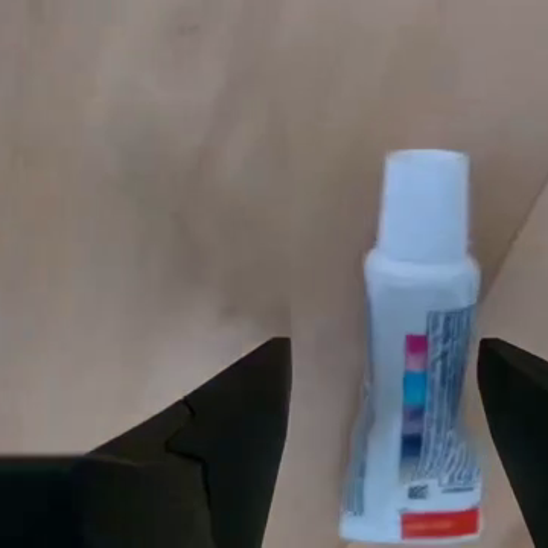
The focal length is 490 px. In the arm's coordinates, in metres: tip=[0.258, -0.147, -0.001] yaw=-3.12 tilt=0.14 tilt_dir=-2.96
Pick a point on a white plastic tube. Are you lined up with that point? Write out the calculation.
White plastic tube: pixel (419, 350)
Going straight down, the gripper lands at: (389, 364)
Offset right in the picture: about 0.004 m
Offset up in the picture: about 0.008 m
Picture right, in the arm's axes = (cos(yaw), sin(yaw)) = (cos(-3.12), sin(-3.12)) = (-1.000, -0.022)
Picture up, in the arm's axes = (-sin(yaw), cos(yaw)) = (0.022, -1.000)
Move = offset right * picture right + offset up * picture up = 0.004 * (-1.000, -0.022) + 0.008 * (0.022, -1.000) = (-0.004, -0.008) m
New position = tip + move = (0.258, -0.147) + (-0.004, -0.008) = (0.254, -0.155) m
Length of the move = sqrt((-0.004)^2 + (-0.008)^2) = 0.009 m
Lined up (within 0.02 m)? 0.009 < 0.02, so yes
